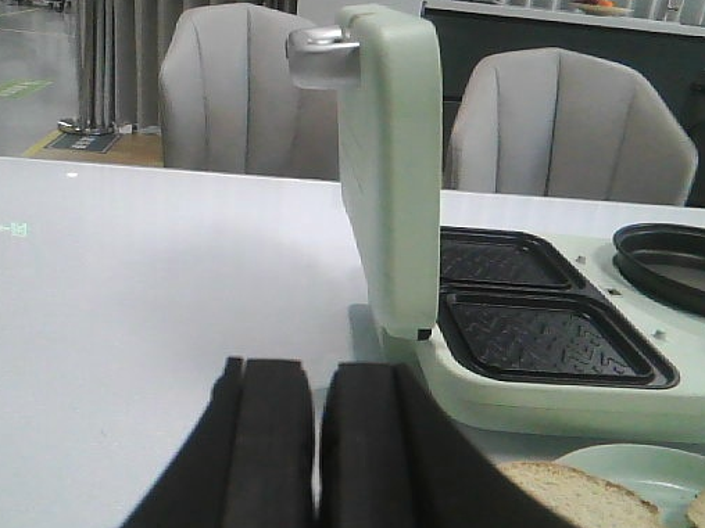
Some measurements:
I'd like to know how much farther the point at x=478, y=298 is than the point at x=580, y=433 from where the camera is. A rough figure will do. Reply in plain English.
by 0.08 metres
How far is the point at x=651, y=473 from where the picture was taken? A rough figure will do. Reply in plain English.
0.41 metres, roughly.
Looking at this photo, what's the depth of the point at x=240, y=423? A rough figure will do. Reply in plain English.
Close to 0.09 metres.
